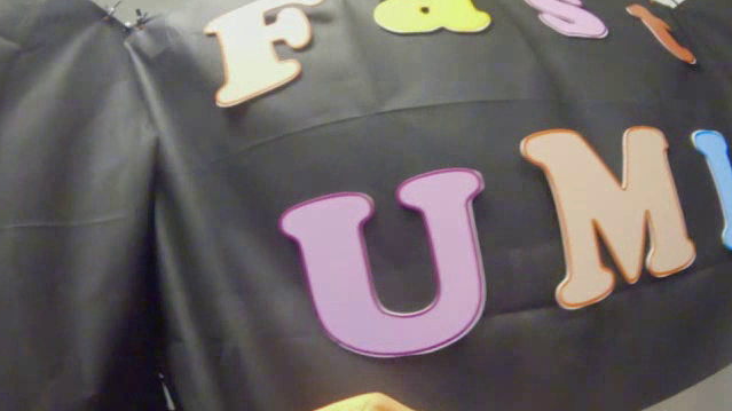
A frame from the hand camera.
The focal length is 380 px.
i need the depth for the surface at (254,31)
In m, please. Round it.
Looks like 0.67 metres.

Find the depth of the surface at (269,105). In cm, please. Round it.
About 63 centimetres.

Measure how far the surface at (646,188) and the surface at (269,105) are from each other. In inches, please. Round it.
Roughly 26 inches.

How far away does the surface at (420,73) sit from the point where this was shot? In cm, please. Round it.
The surface at (420,73) sits about 62 centimetres away.

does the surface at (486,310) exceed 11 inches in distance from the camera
Yes.

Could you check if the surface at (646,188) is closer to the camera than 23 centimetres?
No.

